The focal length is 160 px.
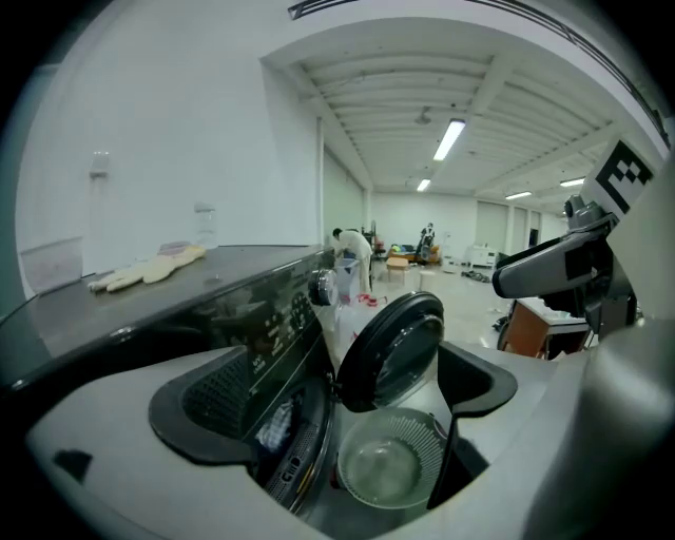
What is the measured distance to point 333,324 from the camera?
0.34 m

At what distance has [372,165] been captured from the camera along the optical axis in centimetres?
364.7

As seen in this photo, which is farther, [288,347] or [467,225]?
[467,225]

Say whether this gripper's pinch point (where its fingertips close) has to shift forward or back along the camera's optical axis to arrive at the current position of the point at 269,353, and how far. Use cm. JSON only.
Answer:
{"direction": "forward", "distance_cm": 2.8}

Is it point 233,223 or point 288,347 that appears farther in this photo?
point 233,223

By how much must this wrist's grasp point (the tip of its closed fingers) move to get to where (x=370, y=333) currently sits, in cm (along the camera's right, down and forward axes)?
(6.0, 10.2, 25.6)

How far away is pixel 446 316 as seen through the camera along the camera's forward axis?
2.00 m

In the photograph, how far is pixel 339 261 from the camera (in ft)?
6.72

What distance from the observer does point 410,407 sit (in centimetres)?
42.9

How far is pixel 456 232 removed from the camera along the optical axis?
4.64 metres

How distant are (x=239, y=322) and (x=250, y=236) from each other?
109.5 centimetres

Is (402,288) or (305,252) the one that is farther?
(402,288)

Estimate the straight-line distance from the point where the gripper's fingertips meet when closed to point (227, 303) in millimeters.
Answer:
96

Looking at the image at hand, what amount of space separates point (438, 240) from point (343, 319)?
521.4 centimetres

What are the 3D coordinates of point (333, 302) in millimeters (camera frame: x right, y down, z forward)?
(-15, 57, 275)

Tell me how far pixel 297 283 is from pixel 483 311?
9.946 ft

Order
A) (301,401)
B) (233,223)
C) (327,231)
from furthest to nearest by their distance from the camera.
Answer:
1. (327,231)
2. (233,223)
3. (301,401)

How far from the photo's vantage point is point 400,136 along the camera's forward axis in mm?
2235

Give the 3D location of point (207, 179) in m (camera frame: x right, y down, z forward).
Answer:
(-0.738, -0.492, 0.645)

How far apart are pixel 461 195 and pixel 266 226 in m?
6.14

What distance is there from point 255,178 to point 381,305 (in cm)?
127.0

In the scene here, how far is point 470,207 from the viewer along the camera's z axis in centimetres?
439.9

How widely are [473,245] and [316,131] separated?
558.8 centimetres

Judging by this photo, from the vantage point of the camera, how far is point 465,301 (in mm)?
2438

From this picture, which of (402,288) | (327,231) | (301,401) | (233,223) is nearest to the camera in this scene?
(301,401)

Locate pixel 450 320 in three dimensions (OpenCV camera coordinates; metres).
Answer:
(1.496, 0.699, 1.903)

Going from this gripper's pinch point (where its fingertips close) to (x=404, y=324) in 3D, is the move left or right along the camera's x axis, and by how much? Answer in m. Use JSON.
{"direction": "right", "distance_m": 0.153}
